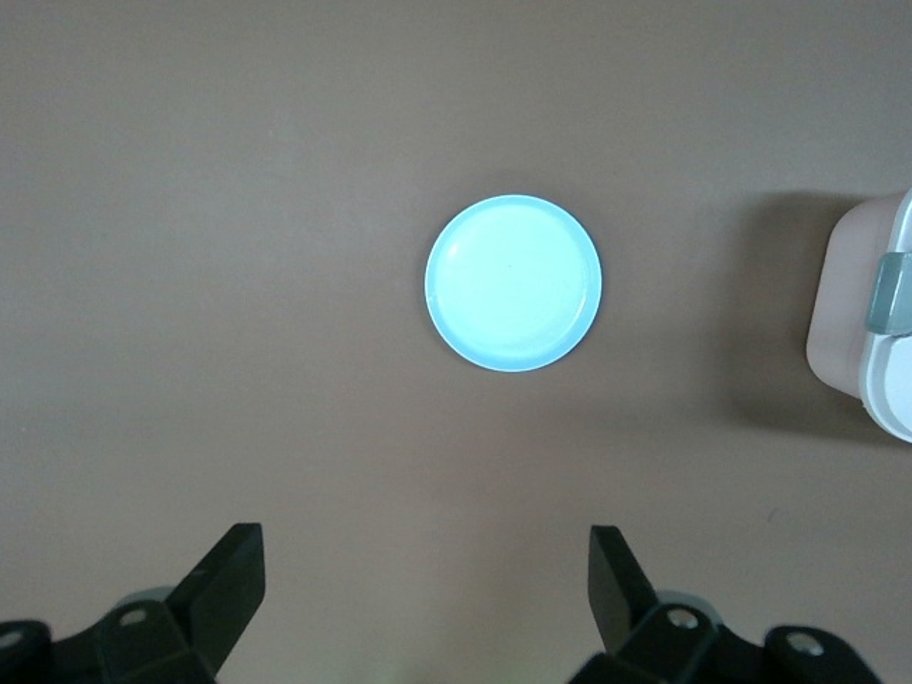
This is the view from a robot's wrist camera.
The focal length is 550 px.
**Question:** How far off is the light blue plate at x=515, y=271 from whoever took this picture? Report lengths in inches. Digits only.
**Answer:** 23.4

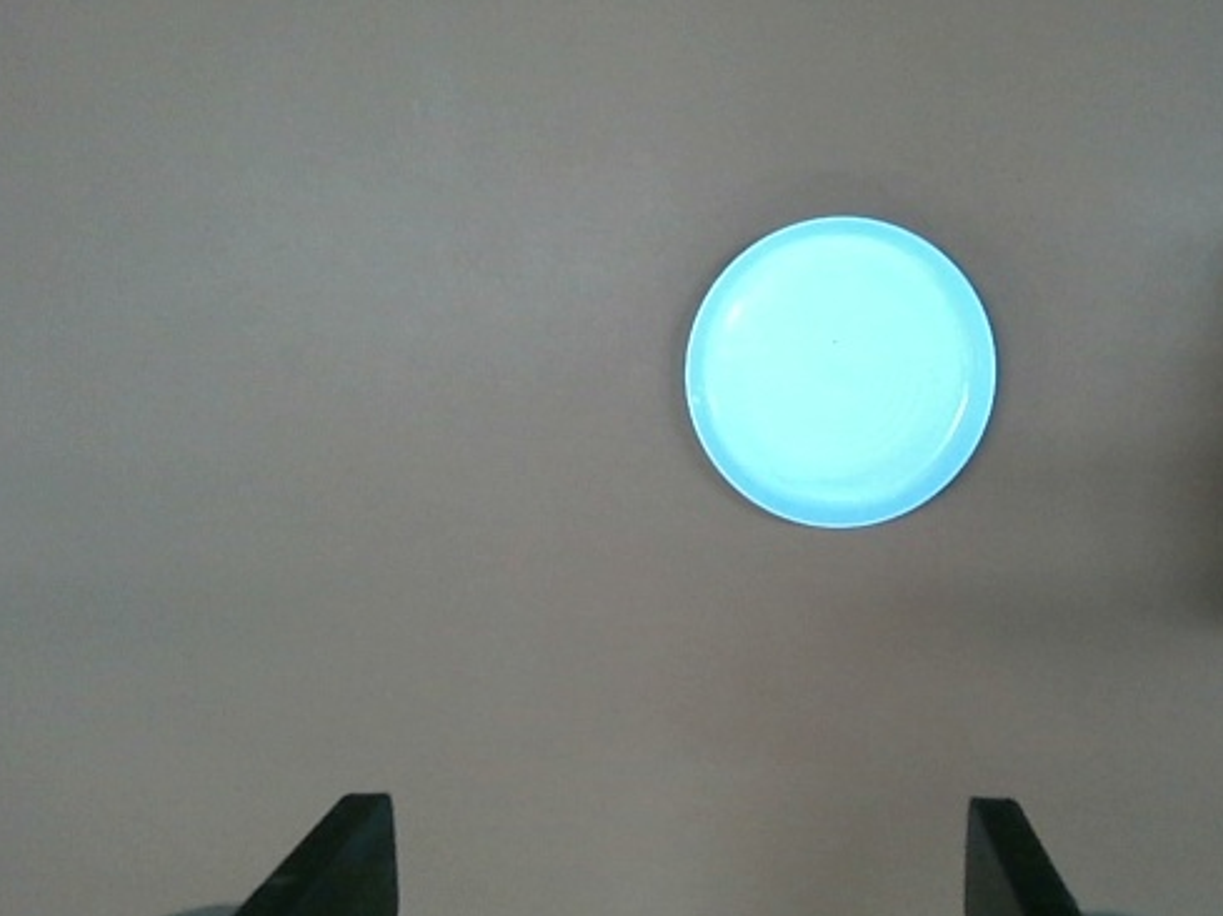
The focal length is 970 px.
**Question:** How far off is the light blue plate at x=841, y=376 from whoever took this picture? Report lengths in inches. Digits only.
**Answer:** 23.5

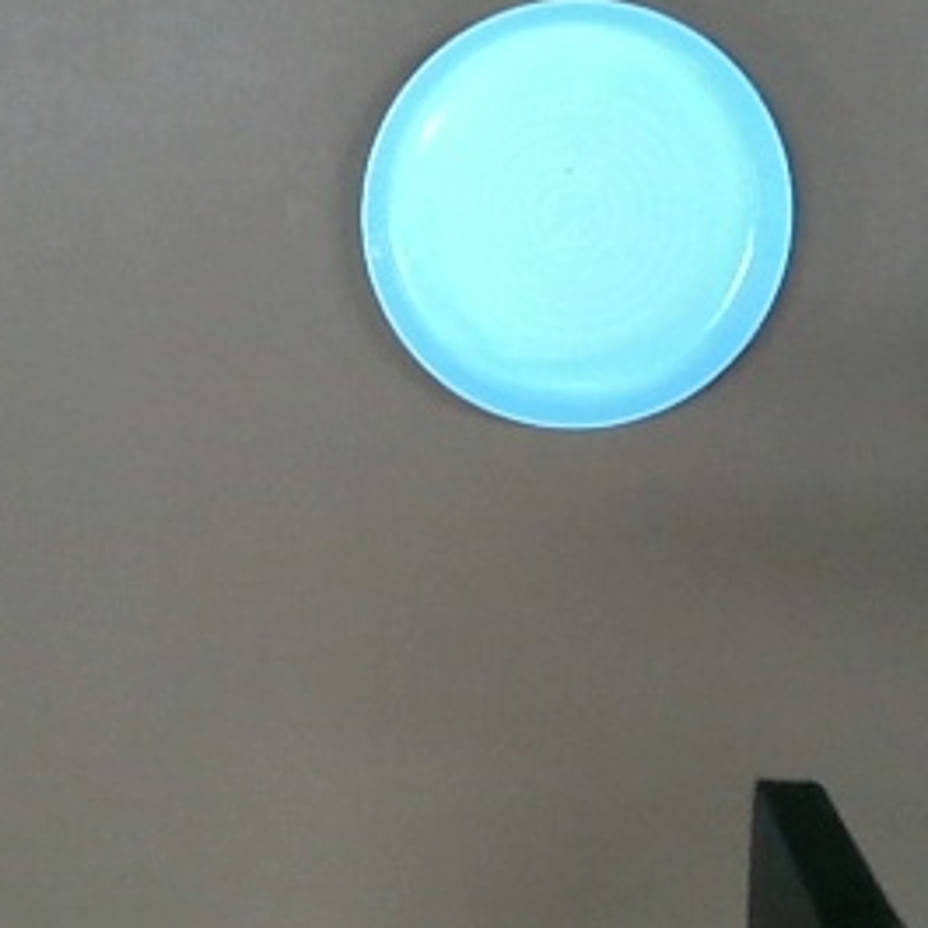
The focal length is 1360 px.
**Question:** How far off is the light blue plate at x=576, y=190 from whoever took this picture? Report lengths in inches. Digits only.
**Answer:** 23.6

